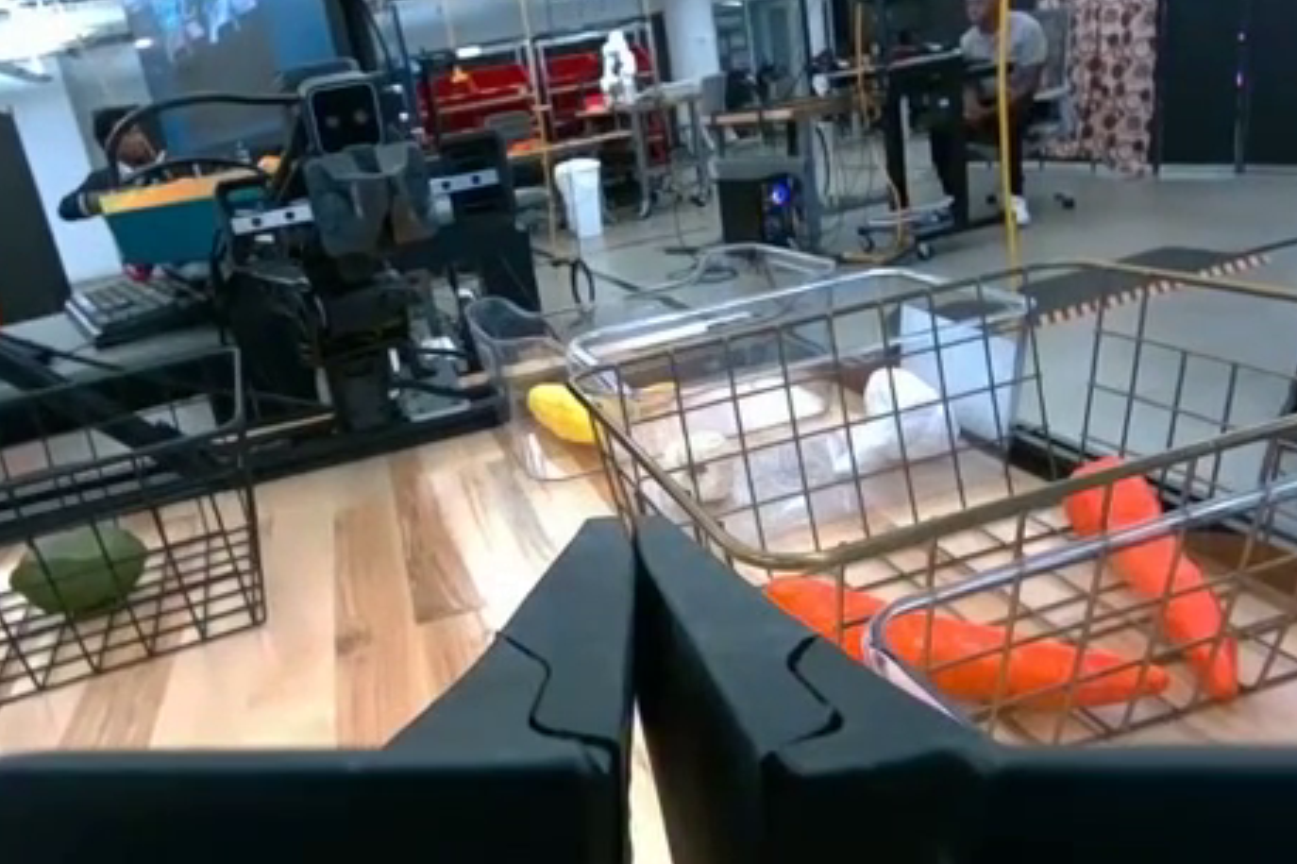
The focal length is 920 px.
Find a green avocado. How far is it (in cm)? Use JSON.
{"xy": [72, 579], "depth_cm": 54.9}
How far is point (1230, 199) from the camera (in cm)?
459.4
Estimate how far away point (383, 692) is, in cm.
43.3
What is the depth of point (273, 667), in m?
0.470
